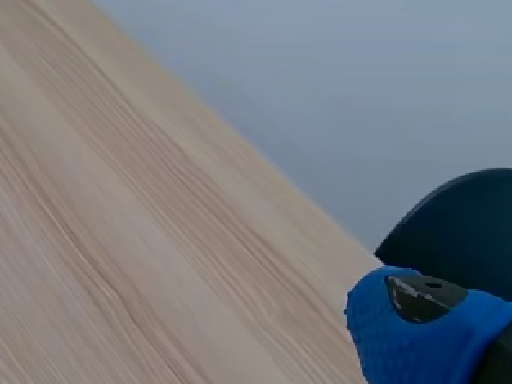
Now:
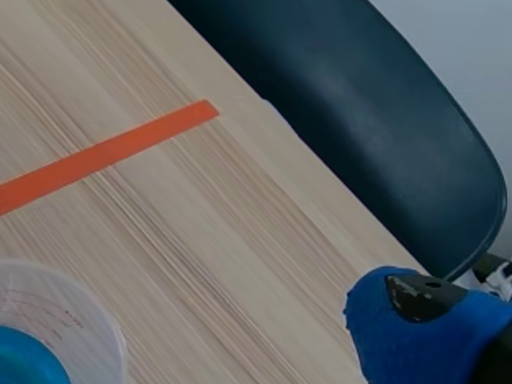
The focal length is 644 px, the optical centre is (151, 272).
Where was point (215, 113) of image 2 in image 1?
out of view
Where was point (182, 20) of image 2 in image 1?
hidden
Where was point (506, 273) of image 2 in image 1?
out of view
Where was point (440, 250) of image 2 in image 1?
out of view
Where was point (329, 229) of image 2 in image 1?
out of view
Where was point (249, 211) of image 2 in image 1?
out of view
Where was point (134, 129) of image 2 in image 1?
out of view
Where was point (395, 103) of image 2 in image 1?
out of view
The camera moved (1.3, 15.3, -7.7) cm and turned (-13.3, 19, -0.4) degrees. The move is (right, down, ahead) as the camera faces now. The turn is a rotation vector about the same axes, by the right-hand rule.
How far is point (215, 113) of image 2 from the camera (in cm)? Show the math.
Match in image 1: out of view, so can't triangulate
Depth by eye ≈ 55.8 cm
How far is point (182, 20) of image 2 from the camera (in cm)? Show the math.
Match in image 1: hidden, so can't triangulate
Depth by eye ≈ 61.1 cm
